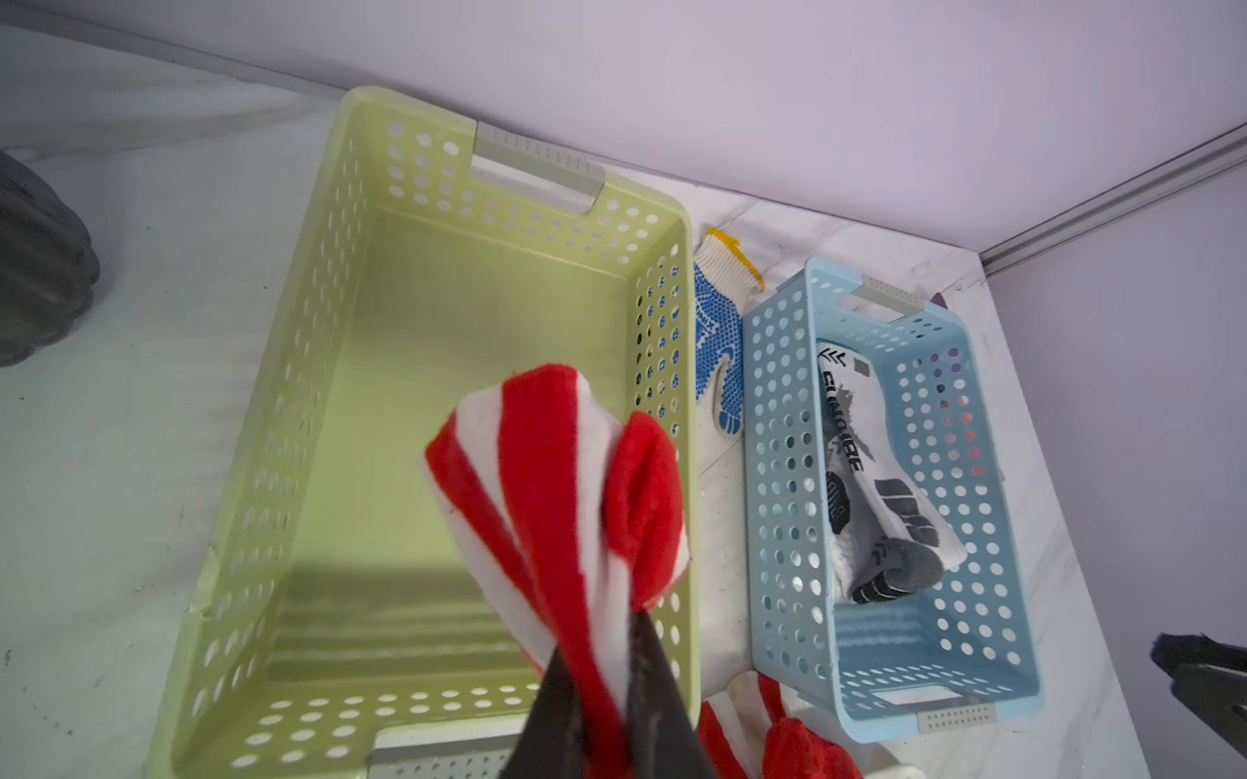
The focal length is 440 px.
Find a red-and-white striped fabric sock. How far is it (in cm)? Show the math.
Position in the image: (556, 485)
Edge pixels: (499, 613), (682, 500)
Apparent size = √((682 − 499)² + (613 − 500)²) = 215 px
True size ≈ 4.2 cm
Distance = focal length × true size / apparent size = 440 × 4.2 / 215 = 8.6 cm
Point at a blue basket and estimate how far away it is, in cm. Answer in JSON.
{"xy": [868, 661], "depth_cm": 35.3}
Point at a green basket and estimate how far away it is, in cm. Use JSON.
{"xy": [452, 282], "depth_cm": 30.2}
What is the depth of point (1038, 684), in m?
0.320
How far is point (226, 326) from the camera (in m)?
0.246
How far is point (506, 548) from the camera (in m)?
0.081
